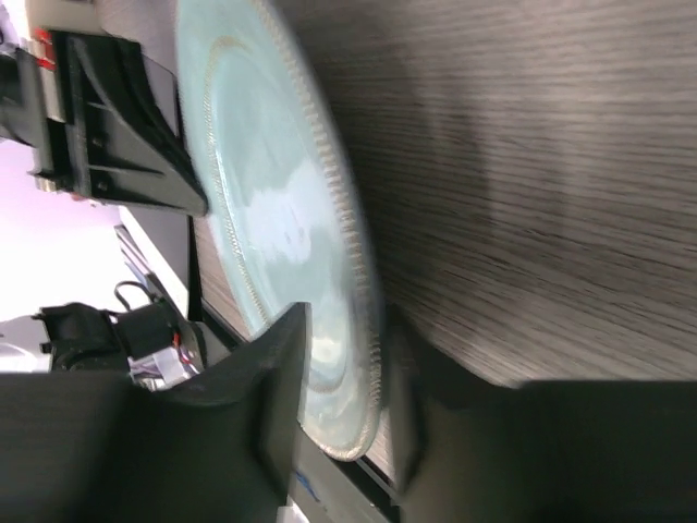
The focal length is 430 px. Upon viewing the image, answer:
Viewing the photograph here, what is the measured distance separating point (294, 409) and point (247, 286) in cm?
16.7

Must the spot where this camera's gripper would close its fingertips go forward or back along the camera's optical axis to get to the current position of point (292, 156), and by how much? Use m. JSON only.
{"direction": "forward", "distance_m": 0.043}

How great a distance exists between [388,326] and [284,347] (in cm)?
3.4

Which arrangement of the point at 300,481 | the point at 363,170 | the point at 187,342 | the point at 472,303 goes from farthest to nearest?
the point at 187,342 > the point at 300,481 > the point at 363,170 > the point at 472,303

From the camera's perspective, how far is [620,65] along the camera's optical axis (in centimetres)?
9.4

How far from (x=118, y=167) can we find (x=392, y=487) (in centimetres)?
26.2

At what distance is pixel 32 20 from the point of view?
9.33 inches

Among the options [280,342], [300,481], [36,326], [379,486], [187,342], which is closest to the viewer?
[280,342]

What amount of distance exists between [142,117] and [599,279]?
0.904ft

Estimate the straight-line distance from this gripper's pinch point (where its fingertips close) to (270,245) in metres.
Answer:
0.102

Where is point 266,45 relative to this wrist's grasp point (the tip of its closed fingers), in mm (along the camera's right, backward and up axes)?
(-31, -21, 105)

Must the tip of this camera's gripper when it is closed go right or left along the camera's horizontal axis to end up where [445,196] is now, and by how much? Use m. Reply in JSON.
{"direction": "right", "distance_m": 0.035}

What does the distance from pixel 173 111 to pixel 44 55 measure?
9.7cm

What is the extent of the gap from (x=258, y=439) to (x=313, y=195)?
13.1 cm

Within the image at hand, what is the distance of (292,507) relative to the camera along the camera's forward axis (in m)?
0.388

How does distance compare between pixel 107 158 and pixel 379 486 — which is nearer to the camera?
pixel 379 486

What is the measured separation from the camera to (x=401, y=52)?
14.2 cm

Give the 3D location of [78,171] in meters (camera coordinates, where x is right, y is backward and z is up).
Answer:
(-0.178, -0.278, 0.059)

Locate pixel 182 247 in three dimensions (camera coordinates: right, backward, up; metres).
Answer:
(-0.161, -0.408, 0.013)

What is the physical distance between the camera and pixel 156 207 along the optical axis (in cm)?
28.9

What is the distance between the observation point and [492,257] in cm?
13.7

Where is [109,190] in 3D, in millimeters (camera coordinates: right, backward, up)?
(-163, -287, 48)

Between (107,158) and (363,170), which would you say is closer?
(363,170)

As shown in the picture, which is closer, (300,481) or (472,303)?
(472,303)

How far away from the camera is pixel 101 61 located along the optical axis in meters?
0.253

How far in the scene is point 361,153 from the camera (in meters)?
0.173

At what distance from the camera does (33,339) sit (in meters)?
0.433
